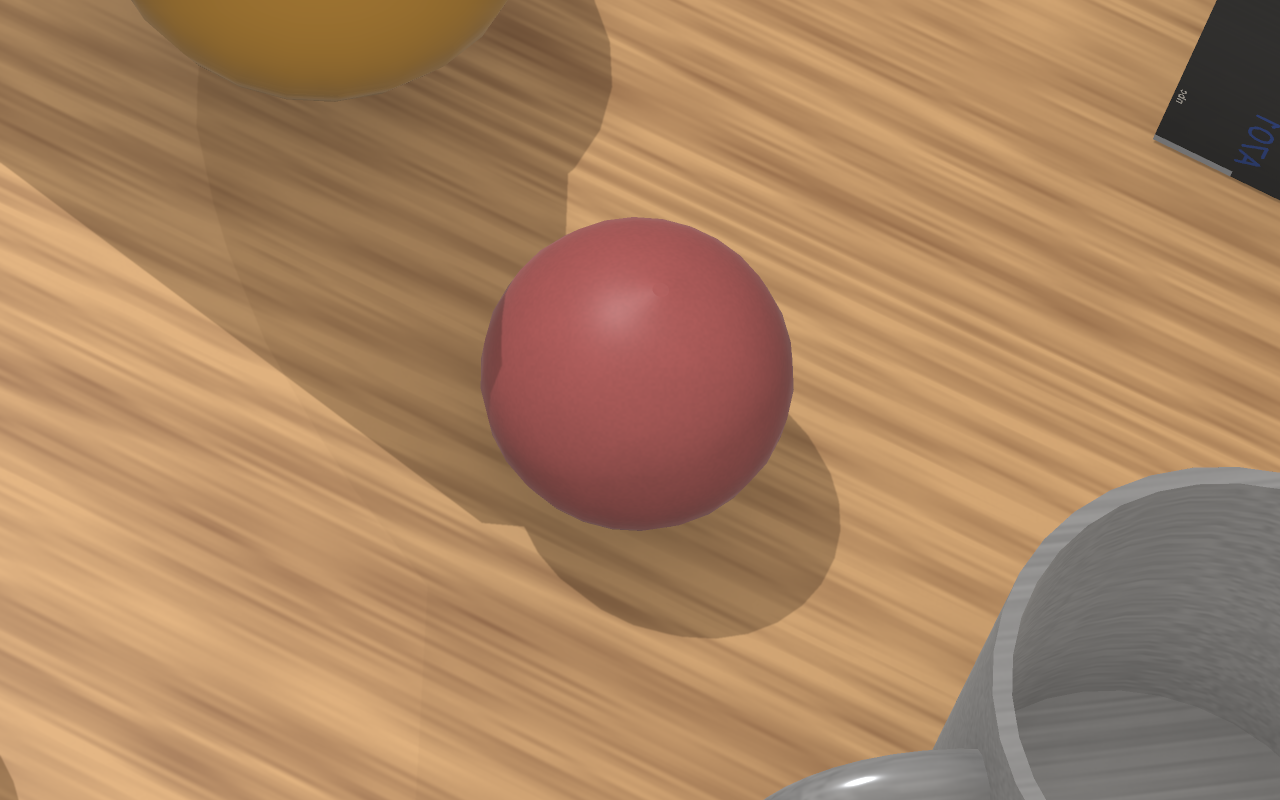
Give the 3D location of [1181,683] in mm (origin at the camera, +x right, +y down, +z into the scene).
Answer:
(93, 49, 629)

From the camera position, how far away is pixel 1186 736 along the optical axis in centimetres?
63.1

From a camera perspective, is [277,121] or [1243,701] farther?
[277,121]

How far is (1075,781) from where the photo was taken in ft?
2.046

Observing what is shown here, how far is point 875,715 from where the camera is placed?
2.064ft

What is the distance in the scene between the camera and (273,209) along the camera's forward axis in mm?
664

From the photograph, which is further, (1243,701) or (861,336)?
(861,336)

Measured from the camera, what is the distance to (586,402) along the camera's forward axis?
0.601 meters

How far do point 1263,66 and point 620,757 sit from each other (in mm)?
177

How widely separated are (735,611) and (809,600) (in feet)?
0.044

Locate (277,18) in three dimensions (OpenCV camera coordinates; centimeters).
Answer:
(-6.2, -6.6, 63.0)

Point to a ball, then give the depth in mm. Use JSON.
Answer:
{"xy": [637, 374], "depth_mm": 599}

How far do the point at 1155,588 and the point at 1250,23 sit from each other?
0.120m

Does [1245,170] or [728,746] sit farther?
[1245,170]

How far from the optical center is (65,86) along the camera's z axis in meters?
0.672

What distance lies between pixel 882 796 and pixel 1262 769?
0.361ft

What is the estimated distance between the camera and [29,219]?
0.656m

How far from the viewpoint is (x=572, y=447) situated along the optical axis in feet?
1.983
